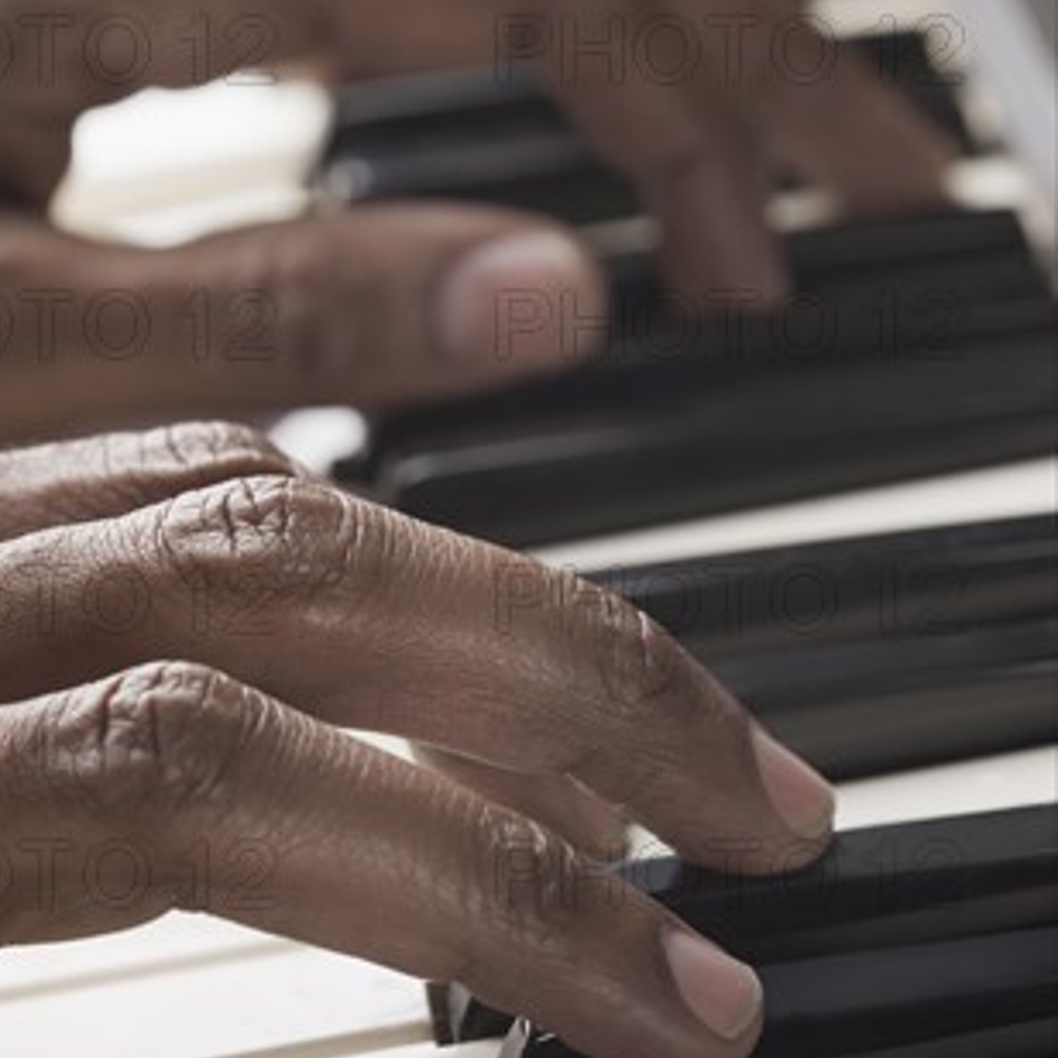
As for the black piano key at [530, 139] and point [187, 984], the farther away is the black piano key at [530, 139].
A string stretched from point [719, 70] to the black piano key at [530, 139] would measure 26 mm.
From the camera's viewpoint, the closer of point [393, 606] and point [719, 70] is point [393, 606].
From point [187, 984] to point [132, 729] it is 57 mm.
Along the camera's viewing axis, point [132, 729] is 333 mm out.
